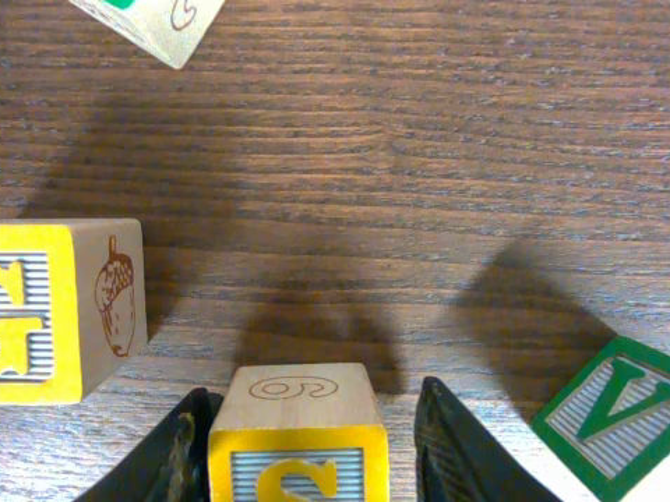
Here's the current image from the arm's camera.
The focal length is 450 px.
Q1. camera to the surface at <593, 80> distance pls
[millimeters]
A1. around 107 millimeters

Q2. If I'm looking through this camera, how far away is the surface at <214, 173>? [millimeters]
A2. around 105 millimeters

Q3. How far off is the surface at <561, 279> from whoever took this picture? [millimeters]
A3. around 110 millimeters

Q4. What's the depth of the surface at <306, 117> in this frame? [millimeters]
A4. around 105 millimeters

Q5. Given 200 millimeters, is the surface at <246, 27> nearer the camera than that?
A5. yep

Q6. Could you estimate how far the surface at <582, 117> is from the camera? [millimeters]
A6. around 107 millimeters

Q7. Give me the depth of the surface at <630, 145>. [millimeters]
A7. around 108 millimeters

